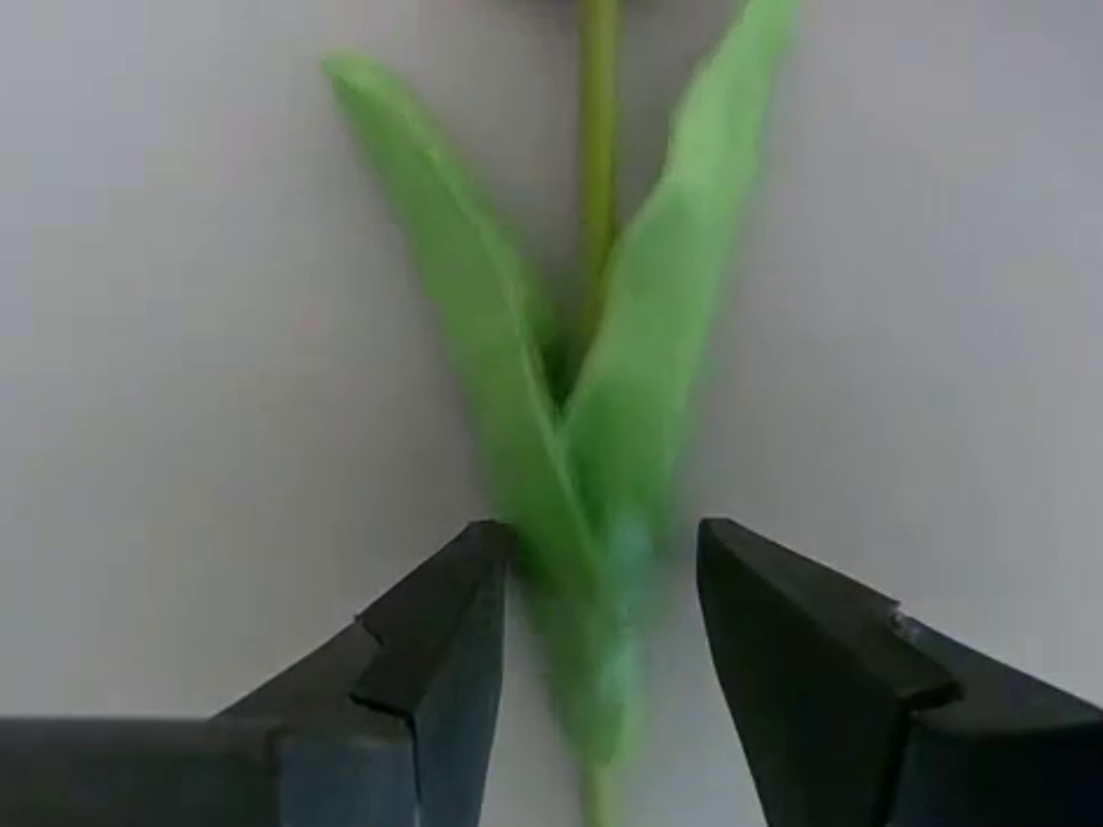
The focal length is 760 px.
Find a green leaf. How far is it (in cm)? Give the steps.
Location: (489, 302)
Edge pixels: (445, 330), (539, 293)
Span in pixels = √((539 - 445)² + (330 - 293)²) = 101 px
Real span ≈ 1.3 cm
Depth = focal length · real span / span in pixels = 760 · 1.3 / 101 = 9.8 cm
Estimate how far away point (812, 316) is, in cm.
10.7
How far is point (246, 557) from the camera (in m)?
0.113
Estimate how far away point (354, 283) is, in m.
0.103
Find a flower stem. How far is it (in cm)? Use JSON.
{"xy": [599, 129], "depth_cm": 9.6}
